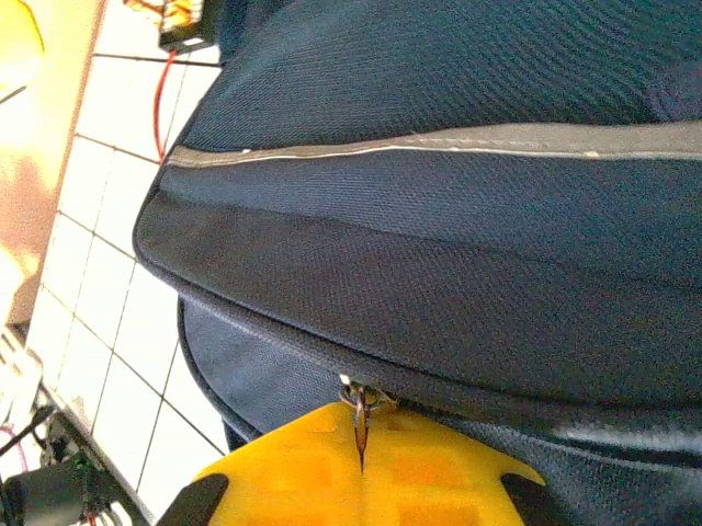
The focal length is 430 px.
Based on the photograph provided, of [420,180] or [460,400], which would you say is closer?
[460,400]

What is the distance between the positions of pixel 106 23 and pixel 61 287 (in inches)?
12.76

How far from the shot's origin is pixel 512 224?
8.3 cm

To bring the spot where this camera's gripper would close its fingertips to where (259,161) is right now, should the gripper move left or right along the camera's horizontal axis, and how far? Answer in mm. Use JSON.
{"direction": "left", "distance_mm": 31}

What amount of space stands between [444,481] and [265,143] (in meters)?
0.114

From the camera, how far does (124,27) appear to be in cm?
48.8

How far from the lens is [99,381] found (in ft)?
1.509

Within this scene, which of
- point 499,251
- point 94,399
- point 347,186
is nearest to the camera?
point 499,251

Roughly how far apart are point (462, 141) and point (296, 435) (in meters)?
0.067

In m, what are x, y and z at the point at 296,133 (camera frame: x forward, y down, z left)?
(0.131, -0.041, 0.016)

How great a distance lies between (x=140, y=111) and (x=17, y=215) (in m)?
0.284

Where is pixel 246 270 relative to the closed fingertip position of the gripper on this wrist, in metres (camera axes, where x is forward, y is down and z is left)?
(0.022, -0.034, 0.030)

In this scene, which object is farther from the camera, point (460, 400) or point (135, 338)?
point (135, 338)

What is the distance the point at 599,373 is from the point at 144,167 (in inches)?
18.37

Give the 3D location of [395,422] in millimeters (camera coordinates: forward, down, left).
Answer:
(80, 29, -8)

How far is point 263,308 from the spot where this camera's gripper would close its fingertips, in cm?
3.4

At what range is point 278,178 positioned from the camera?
128mm

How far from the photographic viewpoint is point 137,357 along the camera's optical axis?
16.56 inches

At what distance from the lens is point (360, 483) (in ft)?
0.202

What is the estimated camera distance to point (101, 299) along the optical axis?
1.543 feet

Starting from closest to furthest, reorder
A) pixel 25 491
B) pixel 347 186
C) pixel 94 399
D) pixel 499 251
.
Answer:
pixel 499 251 → pixel 347 186 → pixel 25 491 → pixel 94 399

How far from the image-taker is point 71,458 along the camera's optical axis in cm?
44.6

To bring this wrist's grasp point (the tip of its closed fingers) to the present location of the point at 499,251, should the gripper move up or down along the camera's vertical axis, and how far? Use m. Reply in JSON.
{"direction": "up", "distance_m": 0.038}

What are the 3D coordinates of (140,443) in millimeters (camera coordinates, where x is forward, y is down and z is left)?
(407, 166, 199)

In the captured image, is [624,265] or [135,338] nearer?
[624,265]

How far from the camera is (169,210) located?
170 millimetres

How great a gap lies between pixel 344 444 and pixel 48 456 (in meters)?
0.565
